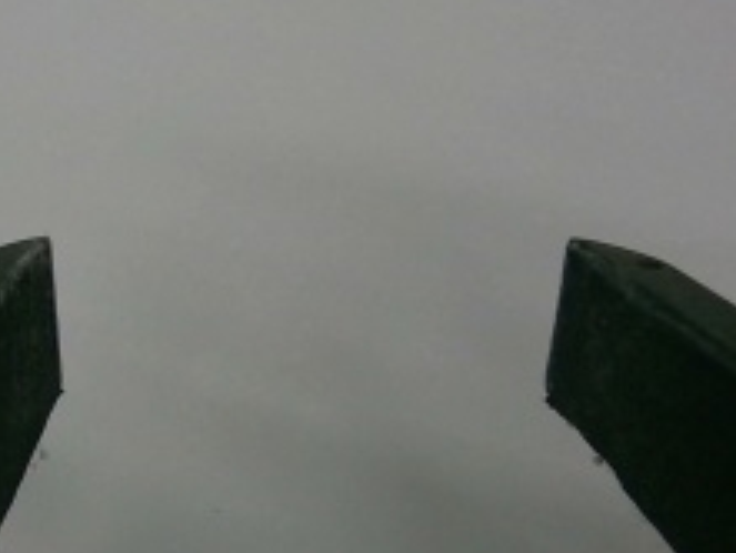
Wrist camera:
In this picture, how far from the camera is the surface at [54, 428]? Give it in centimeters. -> Around 12.5 centimeters.
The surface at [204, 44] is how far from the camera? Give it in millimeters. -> Somewhere near 190 millimeters.
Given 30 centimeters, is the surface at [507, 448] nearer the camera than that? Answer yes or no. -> Yes.
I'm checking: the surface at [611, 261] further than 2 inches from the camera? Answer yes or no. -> Yes.
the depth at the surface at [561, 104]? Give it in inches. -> Looks like 7.5 inches.
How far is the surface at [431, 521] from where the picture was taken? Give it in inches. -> Roughly 5.0 inches from the viewpoint.
